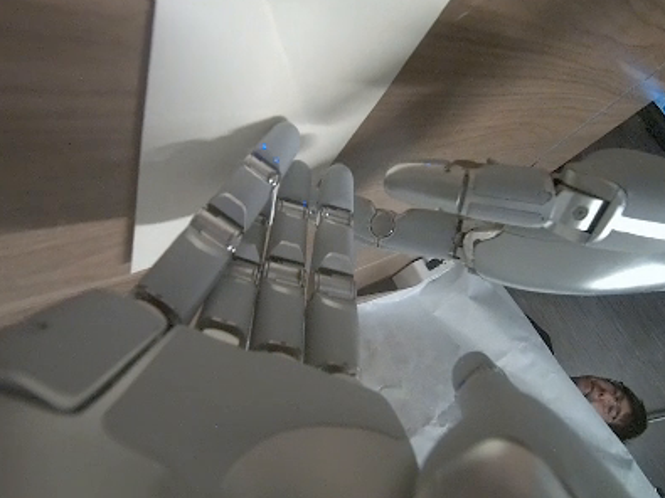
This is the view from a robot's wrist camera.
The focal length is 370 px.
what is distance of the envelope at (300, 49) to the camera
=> 0.129 m
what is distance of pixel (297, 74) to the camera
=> 0.139 m
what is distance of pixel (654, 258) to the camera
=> 0.155 m
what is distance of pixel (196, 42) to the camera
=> 0.105 m
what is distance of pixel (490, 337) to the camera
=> 0.797 m
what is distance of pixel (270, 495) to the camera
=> 0.055 m
